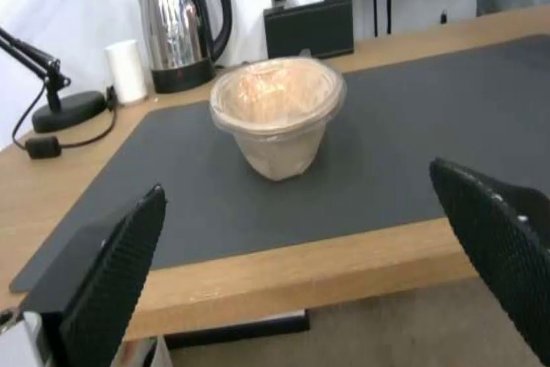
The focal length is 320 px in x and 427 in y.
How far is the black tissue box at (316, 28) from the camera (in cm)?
71.7
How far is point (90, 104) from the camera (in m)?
0.687
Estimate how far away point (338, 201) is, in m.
0.295
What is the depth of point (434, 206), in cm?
26.5
